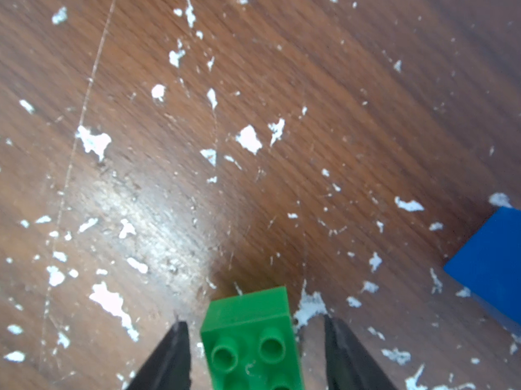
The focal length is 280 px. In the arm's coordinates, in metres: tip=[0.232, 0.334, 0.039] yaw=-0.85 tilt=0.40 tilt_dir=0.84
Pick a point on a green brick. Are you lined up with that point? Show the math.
Green brick: at (248, 332)
Where the gripper would land: (250, 339)
Error right in the picture ≈ -0.001 m
Error up in the picture ≈ 0.005 m
Picture right, in the arm's axes = (cos(yaw), sin(yaw)) = (cos(-0.85), sin(-0.85)) = (0.660, -0.751)
Picture up, in the arm's axes = (-sin(yaw), cos(yaw)) = (0.751, 0.660)
Move = error right * picture right + error up * picture up = -0.001 * (0.660, -0.751) + 0.005 * (0.751, 0.660) = (0.003, 0.004) m
New position = tip + move = (0.232, 0.334) + (0.003, 0.004) = (0.235, 0.338) m
Length of the move = sqrt(0.003^2 + 0.004^2) = 0.005 m
Lined up (within 0.02 m)? 0.005 < 0.02, so yes
